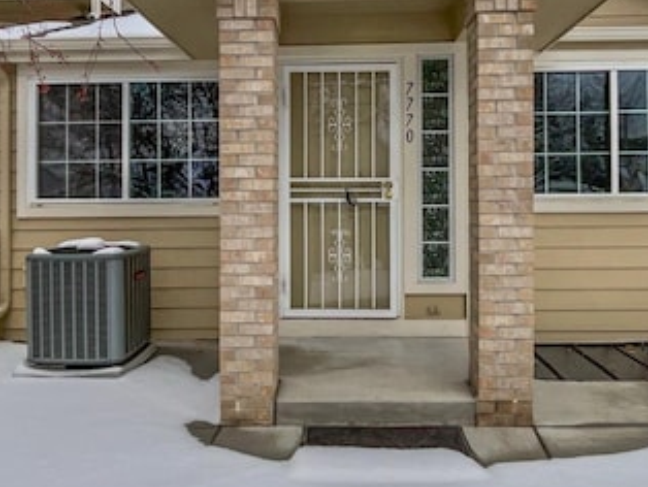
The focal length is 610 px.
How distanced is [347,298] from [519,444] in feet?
6.62

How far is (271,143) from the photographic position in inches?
136

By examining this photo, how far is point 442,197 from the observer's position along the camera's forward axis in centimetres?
499

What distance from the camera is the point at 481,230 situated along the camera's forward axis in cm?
347

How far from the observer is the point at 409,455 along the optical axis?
328 cm

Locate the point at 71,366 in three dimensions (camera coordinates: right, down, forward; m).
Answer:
(-1.83, 0.86, 4.64)

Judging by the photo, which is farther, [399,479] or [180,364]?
[180,364]

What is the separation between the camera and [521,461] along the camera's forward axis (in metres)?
3.20

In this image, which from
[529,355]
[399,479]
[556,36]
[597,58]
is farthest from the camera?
[597,58]

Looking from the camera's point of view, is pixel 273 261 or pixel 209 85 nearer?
pixel 273 261

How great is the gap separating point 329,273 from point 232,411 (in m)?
1.73

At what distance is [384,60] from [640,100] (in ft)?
7.81

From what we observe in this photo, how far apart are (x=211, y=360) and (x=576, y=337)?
3124 mm

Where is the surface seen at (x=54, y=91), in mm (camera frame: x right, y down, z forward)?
(-2471, -1401, 5513)

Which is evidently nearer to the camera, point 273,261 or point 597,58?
point 273,261

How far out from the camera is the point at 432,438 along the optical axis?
3516 mm

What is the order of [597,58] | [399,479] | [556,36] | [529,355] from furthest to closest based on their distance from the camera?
[597,58], [556,36], [529,355], [399,479]

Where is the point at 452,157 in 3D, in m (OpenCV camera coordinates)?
(1.05, -0.71, 4.93)

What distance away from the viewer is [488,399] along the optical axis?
3586mm

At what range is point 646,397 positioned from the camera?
156 inches

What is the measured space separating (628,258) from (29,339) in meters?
4.91

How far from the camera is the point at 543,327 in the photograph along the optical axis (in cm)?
553

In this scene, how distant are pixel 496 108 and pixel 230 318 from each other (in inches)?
75.5
